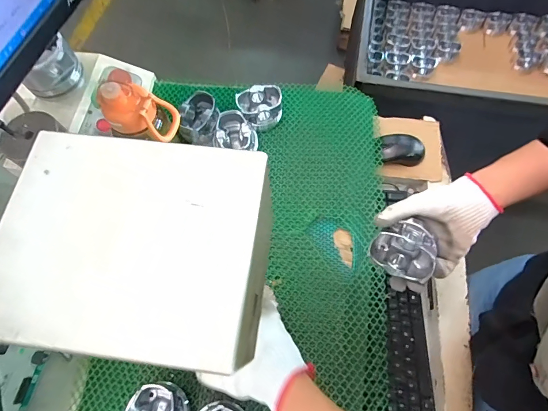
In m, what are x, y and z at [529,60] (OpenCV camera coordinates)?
(0.835, -0.472, 1.121)

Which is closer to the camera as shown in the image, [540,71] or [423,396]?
[423,396]

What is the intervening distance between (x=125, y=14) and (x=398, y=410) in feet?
6.06

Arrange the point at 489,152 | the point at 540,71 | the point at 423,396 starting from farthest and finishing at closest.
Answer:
1. the point at 540,71
2. the point at 489,152
3. the point at 423,396

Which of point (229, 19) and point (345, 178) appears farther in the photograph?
point (229, 19)

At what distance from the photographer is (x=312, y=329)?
49.9 cm

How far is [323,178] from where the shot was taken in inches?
23.59

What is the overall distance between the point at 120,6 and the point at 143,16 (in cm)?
10.3

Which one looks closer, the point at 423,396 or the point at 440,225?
the point at 440,225

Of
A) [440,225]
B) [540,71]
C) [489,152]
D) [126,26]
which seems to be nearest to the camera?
[440,225]

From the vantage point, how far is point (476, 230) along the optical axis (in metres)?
0.43

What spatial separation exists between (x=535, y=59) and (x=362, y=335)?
1.16m

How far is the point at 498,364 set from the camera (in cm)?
41.6

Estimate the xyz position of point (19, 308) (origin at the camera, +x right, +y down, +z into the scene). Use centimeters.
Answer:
(-10.2, 4.1, 13.8)

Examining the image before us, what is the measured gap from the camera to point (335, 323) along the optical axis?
500 millimetres

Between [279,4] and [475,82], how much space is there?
3.528 ft

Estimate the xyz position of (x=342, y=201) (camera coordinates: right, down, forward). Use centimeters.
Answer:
(11.5, -0.6, 57.9)

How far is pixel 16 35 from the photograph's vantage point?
38.6cm

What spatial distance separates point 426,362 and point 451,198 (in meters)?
0.30

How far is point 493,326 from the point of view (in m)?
0.43

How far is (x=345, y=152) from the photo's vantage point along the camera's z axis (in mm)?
614

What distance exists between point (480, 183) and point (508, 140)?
1.742ft

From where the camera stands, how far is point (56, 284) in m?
0.14
